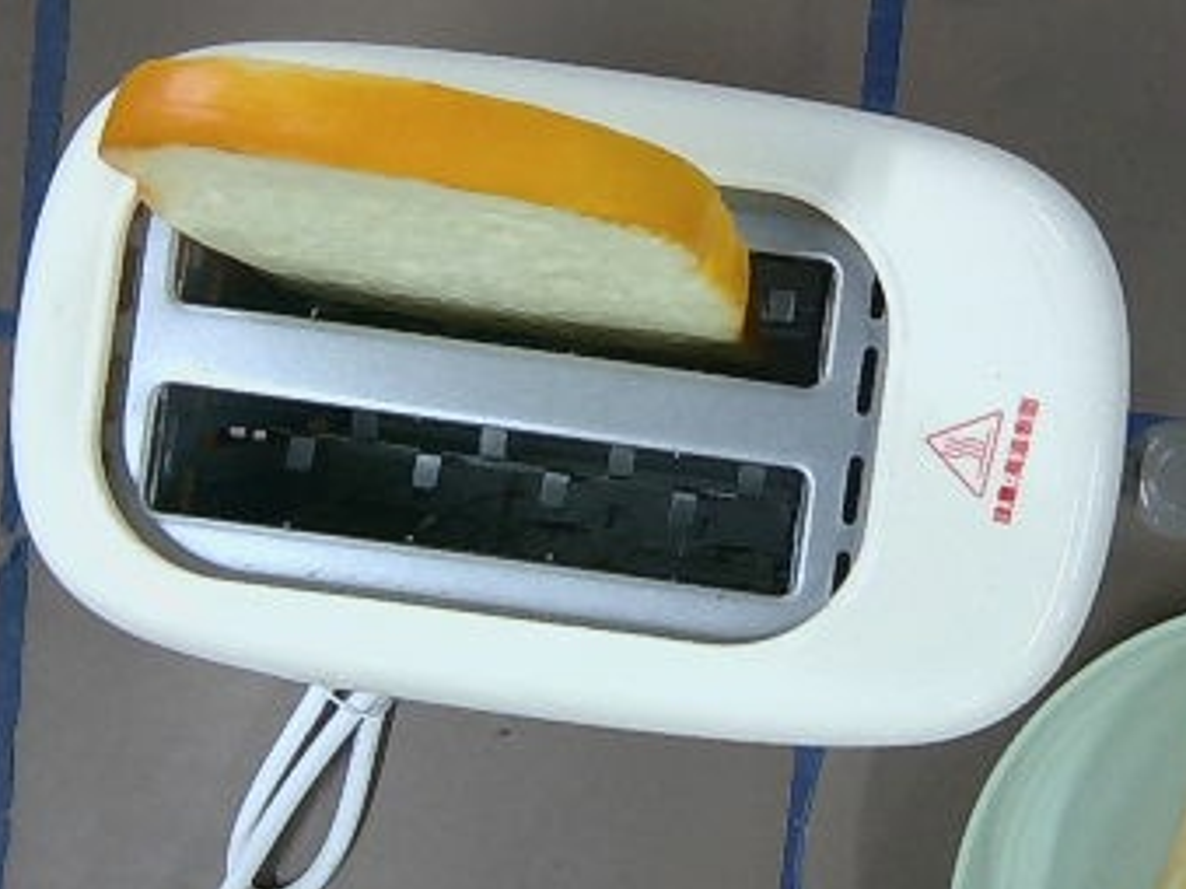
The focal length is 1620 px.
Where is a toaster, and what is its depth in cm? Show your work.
Location: (820, 533)
Edge pixels: (17, 324), (1118, 462)
Size in pixels = √((1118 - 17)² + (462 - 324)²) = 1110 px
Actual size ≈ 21.8 cm
Depth = focal length · actual size / size in pixels = 1620 · 21.8 / 1110 = 31.8 cm
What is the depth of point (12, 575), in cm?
49.0
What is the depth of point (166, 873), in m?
0.494
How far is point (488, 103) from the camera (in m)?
0.241
